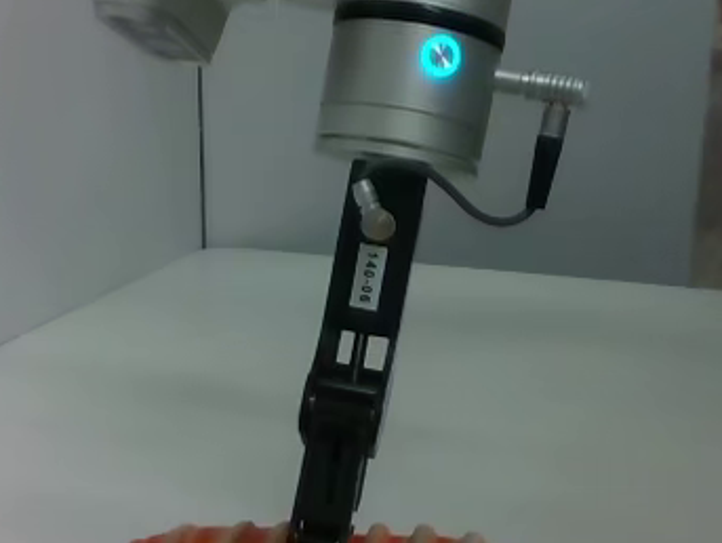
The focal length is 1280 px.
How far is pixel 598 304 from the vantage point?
0.791 meters

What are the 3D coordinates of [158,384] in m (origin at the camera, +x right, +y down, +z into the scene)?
(-0.105, 0.059, 0.659)

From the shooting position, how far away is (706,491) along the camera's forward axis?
534 millimetres

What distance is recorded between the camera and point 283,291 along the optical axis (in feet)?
2.705

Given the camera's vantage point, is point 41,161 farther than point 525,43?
No

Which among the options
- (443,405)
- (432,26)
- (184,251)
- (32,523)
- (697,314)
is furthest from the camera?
(184,251)

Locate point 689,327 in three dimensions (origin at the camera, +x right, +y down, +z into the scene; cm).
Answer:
(18.6, 3.2, 74.5)

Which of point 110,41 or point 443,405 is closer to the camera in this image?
point 443,405

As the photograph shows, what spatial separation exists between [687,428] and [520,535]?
142mm

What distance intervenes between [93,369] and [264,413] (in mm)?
118

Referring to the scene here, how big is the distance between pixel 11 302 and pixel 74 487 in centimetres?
21.5

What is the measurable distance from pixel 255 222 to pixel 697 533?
0.522m

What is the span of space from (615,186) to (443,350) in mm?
295

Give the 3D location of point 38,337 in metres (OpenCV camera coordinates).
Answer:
(-0.187, 0.038, 0.734)

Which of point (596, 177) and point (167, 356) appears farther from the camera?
point (596, 177)

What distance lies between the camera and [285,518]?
507 millimetres

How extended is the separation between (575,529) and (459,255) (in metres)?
0.475

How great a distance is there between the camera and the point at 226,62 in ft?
3.038

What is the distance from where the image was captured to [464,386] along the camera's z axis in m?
0.654

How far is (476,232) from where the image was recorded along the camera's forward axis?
3.138 ft

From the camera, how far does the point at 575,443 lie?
58.1cm

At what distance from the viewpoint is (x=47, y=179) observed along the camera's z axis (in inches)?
29.35

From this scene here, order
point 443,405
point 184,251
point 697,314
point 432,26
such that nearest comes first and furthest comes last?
point 432,26, point 443,405, point 697,314, point 184,251
